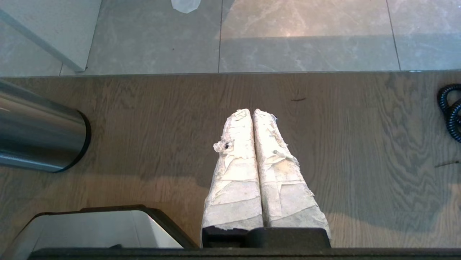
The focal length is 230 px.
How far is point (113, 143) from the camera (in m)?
0.795
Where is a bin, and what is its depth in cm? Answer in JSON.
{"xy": [39, 139], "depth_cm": 63.1}
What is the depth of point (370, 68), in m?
0.795
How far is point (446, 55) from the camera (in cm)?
78.7
